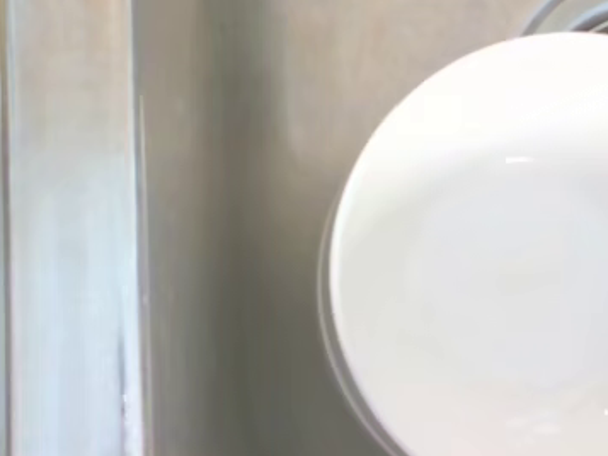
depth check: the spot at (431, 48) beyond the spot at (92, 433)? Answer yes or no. yes
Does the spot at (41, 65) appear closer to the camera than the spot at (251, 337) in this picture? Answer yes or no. yes
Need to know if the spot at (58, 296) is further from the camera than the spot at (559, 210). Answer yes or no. no
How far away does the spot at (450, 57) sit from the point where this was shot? 17.3 inches
